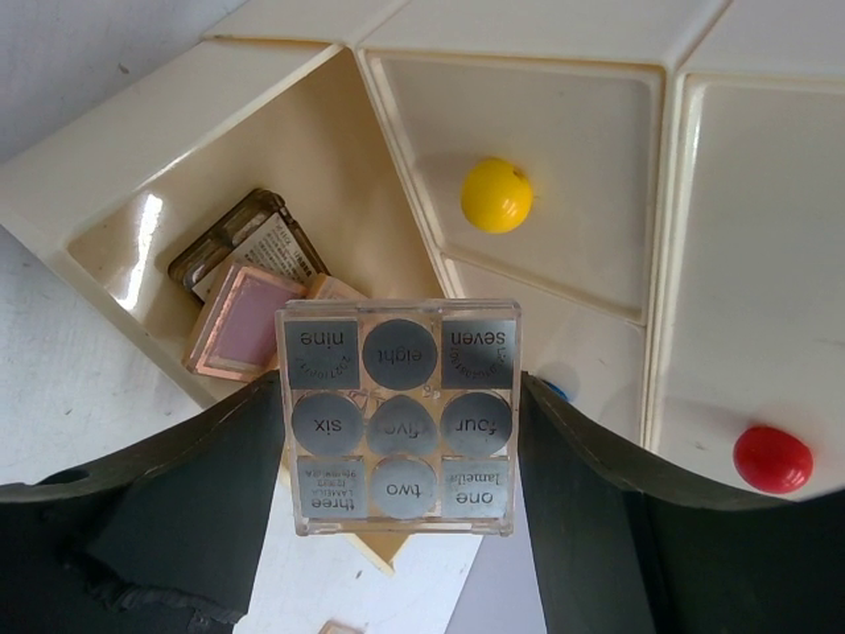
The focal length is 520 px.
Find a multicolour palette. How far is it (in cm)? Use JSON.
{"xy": [400, 388], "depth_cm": 13.0}
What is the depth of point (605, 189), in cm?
11.8
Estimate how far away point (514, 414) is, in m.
0.133
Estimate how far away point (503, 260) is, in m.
0.167
